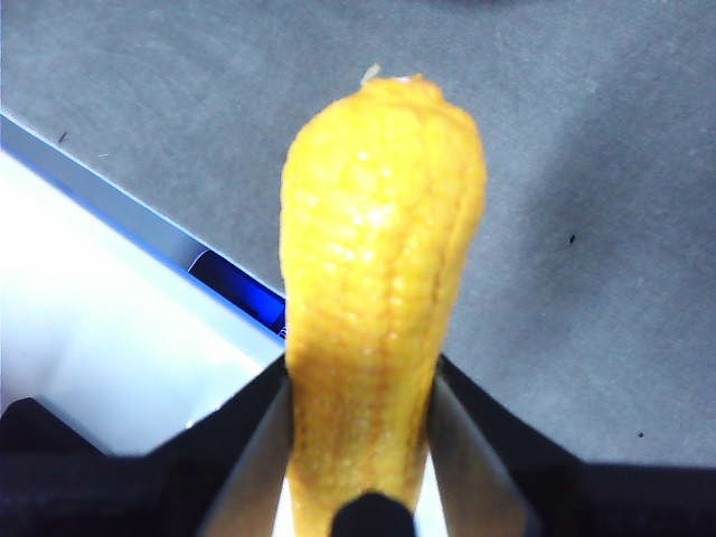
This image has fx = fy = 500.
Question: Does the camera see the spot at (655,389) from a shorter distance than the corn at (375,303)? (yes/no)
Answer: No.

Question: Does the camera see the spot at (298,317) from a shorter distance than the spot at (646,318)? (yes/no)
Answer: Yes.

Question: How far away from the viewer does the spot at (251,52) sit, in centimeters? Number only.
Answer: 34.1

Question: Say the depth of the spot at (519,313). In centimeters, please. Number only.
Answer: 31.7

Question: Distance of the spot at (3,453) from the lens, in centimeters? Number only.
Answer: 34.9

